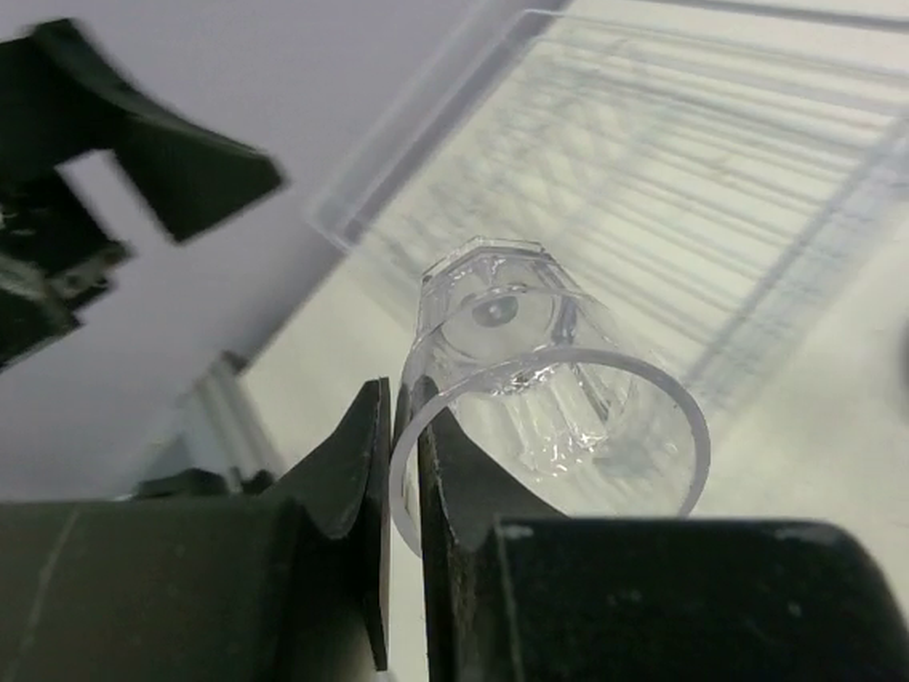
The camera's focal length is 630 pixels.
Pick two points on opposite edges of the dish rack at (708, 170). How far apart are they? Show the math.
Real size ≈ 51.2 cm
Edges: (345, 164), (878, 224)
Size in the image = sqrt((878 - 345)^2 + (224 - 164)^2) = 536 px
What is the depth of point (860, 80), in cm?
45.9
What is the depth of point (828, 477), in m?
0.361
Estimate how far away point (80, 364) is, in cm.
70.8
